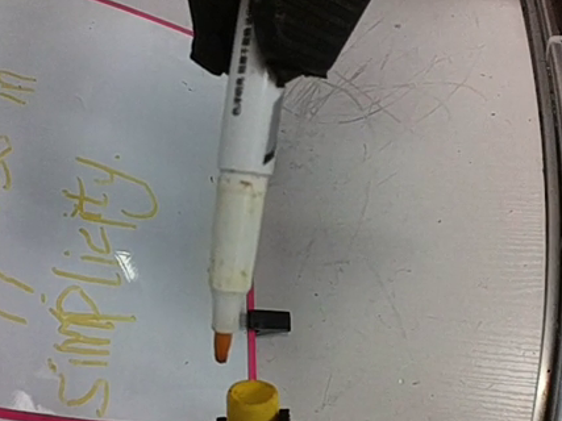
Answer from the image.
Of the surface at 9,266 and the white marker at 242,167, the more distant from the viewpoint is the surface at 9,266.
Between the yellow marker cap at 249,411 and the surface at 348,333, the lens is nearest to the yellow marker cap at 249,411.
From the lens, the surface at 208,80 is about 38.9 cm away.
